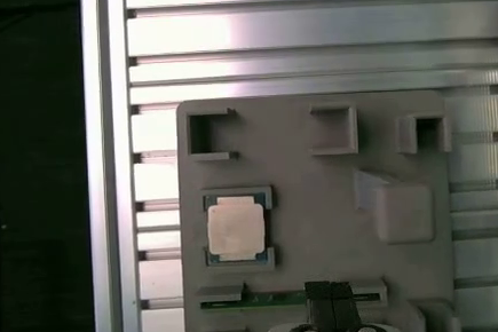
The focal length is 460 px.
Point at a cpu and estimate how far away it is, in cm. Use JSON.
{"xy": [236, 224], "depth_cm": 35.0}
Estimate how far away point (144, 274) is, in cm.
37.0
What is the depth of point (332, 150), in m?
0.329
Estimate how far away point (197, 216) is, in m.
0.364
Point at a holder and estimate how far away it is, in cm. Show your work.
Position in the image: (315, 175)
Edges: (179, 228), (449, 216)
Size in pixels = √((449 - 179)² + (228 - 216)²) = 270 px
Real size ≈ 21.9 cm
Distance from the camera = focal length · real size / size in pixels = 460 · 21.9 / 270 = 37.3 cm
